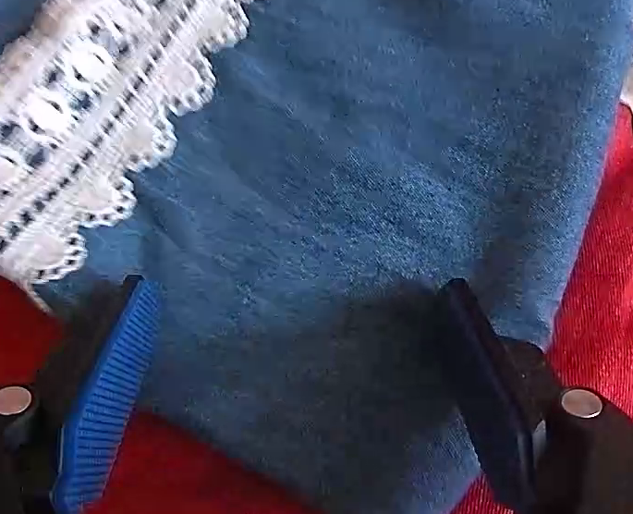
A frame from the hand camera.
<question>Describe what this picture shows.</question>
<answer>A gripper with two dark jaws, one with a ribbed blue pad, is positioned over a piece of blue fabric with white lace trim that lies on red cloth.</answer>
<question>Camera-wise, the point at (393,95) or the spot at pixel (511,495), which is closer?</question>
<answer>spot at pixel (511,495)</answer>
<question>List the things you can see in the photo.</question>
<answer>Blue fabric, white lace trim, red cloth and the two jaws of a gripper.</answer>
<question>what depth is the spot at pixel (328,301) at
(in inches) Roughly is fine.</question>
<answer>5</answer>
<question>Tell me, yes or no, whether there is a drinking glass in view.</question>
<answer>No, there is no drinking glass in view.</answer>
